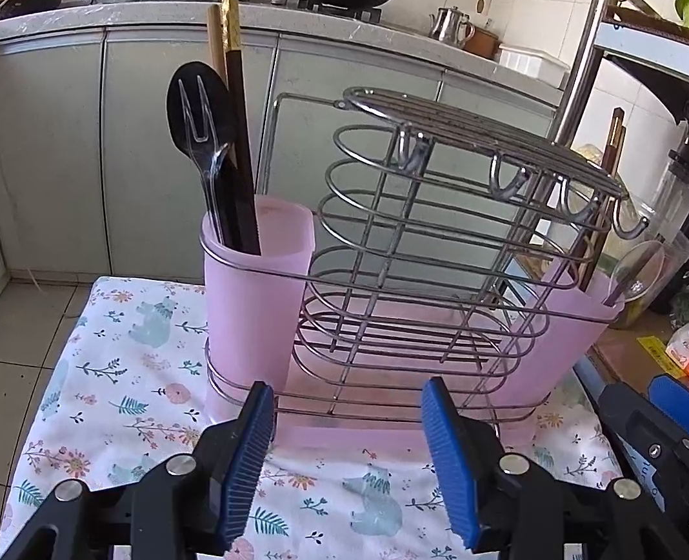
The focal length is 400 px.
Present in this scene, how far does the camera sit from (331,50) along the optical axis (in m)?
0.77

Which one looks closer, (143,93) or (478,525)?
(478,525)

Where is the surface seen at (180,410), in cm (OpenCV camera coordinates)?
(-12.5, 9.8, 27.3)

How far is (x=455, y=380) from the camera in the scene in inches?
12.40

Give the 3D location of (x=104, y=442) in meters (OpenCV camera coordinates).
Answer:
(-0.174, 0.116, 0.232)

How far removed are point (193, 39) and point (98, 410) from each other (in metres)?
0.76

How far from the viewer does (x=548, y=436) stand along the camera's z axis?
0.32 metres

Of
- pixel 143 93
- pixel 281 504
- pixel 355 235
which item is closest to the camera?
pixel 281 504

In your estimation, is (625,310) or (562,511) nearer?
(562,511)

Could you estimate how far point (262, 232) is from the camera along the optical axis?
213 mm

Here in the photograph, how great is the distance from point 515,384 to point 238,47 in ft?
0.93

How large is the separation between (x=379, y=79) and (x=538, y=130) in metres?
0.49

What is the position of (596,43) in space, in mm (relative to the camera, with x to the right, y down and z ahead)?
(341, -324, 389)

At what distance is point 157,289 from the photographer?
366mm

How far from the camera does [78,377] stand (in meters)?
0.26

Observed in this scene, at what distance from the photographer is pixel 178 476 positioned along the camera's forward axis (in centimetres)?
7.1

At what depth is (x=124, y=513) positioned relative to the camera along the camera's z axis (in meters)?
0.06

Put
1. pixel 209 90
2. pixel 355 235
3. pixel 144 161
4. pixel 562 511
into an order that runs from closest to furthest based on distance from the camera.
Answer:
1. pixel 562 511
2. pixel 209 90
3. pixel 144 161
4. pixel 355 235

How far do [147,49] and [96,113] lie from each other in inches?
7.44

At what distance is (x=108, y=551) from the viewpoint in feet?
0.20

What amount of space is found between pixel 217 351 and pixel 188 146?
0.12 meters

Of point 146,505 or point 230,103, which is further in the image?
point 230,103

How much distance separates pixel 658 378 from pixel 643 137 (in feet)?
2.68
